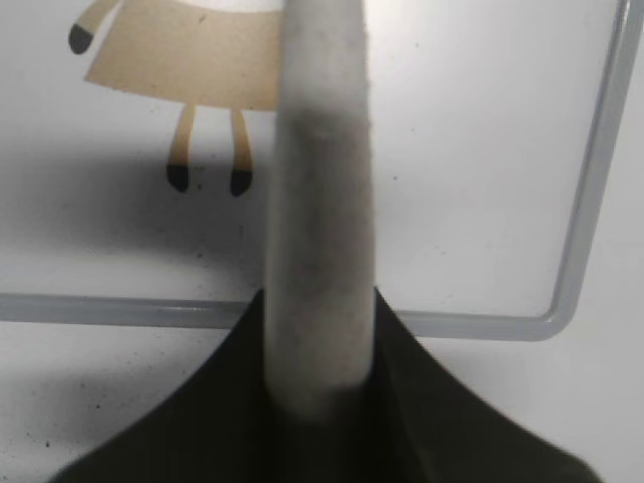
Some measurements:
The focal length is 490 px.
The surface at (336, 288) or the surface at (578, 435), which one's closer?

surface at (336, 288)

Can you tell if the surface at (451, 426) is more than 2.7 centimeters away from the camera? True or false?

True.

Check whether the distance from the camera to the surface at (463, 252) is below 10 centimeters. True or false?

False.

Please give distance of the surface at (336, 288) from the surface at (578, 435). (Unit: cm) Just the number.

13.8

